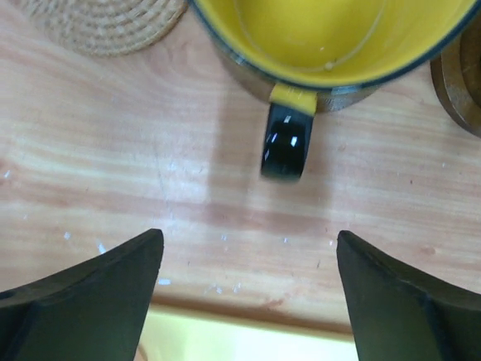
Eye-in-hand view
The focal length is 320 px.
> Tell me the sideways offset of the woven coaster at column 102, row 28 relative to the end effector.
Left by 3.1 inches.
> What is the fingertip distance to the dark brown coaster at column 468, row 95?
Around 5.4 inches.
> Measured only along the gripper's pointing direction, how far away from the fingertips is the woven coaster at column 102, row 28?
Around 3.7 inches.
